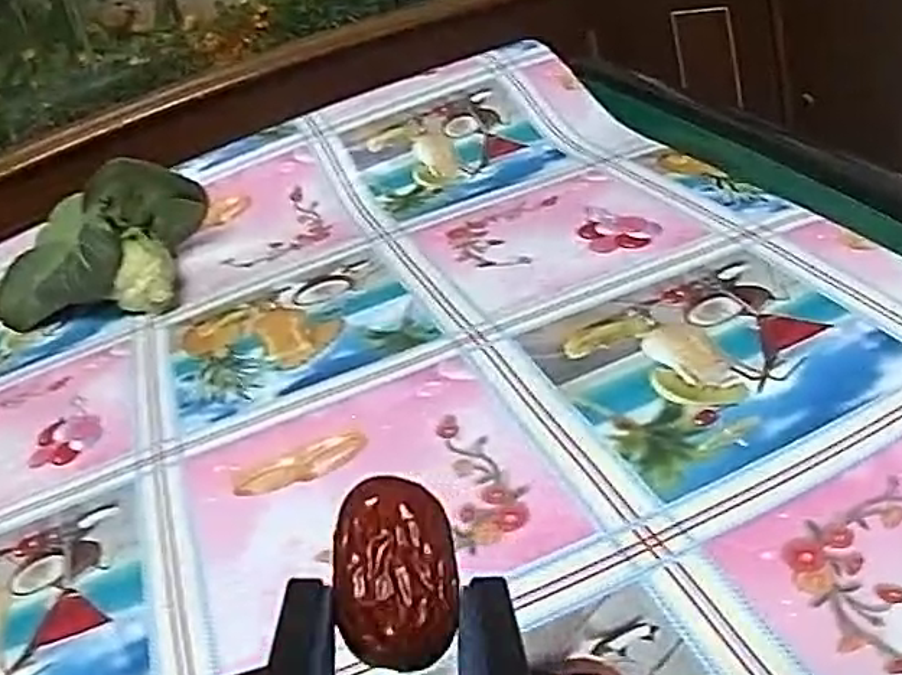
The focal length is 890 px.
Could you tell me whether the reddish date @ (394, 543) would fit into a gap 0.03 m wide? yep
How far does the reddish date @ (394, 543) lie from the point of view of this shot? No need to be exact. 12 cm
